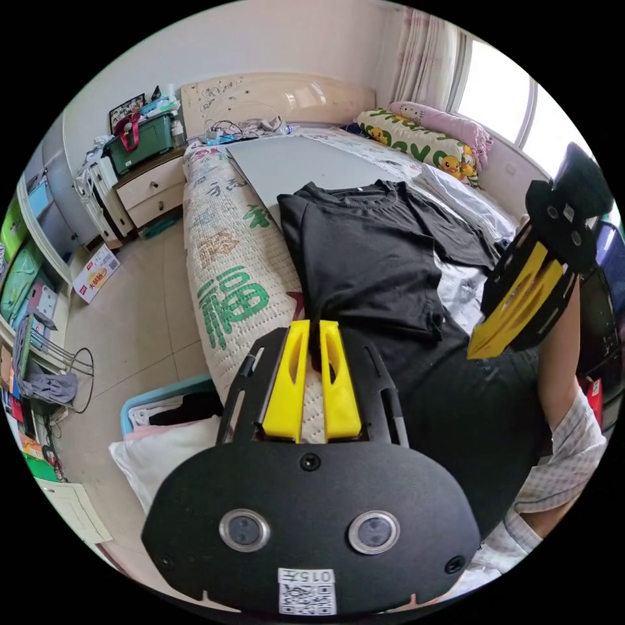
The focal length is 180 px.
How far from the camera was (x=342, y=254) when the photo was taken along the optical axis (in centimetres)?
25.1

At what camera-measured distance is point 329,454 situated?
0.047 m

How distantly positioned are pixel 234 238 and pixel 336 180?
327 millimetres

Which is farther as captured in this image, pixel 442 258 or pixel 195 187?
pixel 195 187

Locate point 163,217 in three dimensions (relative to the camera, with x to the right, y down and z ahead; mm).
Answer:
(-1195, -798, 1016)

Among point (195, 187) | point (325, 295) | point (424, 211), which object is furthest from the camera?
point (195, 187)

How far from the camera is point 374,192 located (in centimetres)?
37.3

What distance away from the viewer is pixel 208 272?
0.261 meters

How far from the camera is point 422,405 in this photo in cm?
16.5

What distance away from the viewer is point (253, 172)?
16.86 inches

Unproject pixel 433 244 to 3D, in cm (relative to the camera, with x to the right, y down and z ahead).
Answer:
(21.4, -13.3, 27.2)

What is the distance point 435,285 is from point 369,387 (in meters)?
0.240

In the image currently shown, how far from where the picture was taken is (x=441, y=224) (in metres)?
0.337

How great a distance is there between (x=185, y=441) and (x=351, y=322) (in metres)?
0.286

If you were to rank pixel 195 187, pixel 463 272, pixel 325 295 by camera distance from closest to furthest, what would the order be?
pixel 325 295
pixel 463 272
pixel 195 187

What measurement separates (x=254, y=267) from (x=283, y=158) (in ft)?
1.863

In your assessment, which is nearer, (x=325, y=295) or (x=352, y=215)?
(x=325, y=295)

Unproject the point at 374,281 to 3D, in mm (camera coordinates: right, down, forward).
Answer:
(75, -46, 220)

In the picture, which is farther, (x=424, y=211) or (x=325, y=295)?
(x=424, y=211)

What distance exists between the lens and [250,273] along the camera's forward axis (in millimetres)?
253

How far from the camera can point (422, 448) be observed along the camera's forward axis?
0.477ft

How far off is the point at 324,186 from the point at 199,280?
35.9 cm

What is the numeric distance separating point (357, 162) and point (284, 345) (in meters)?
0.779
